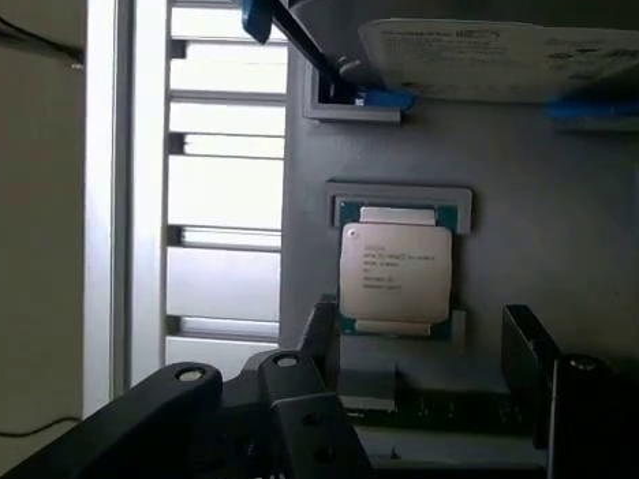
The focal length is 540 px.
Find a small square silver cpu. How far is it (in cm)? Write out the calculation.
Position in the image: (396, 266)
Edges: (340, 279), (451, 279)
Size in the image = 451 - 340 = 111 px
Real size ~ 4.1 cm
Depth = focal length * real size / size in the image = 540 * 4.1 / 111 = 19.9 cm
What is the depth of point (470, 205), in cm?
19.9
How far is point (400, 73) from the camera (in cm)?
14.7
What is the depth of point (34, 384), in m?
1.107
